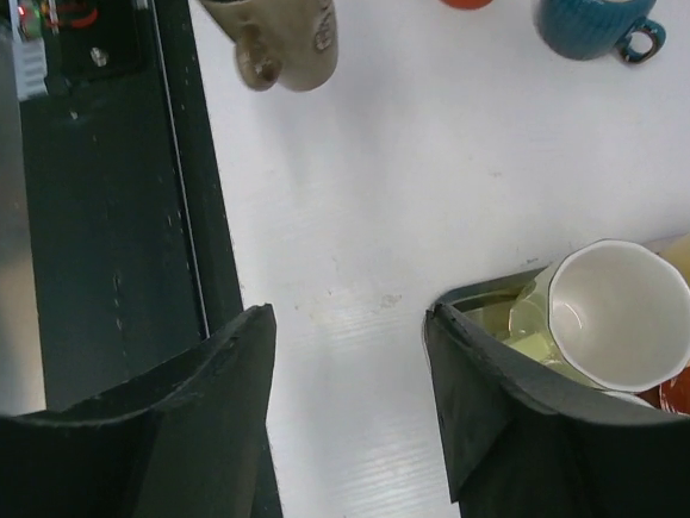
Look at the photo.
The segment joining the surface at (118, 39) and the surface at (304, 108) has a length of 183 millimetres.
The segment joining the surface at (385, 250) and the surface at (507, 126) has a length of 151 millimetres.
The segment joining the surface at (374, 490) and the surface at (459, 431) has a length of 268 millimetres.
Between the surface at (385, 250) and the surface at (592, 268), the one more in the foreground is the surface at (592, 268).
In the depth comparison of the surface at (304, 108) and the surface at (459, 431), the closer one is the surface at (459, 431).
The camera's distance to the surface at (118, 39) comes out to 421 millimetres.
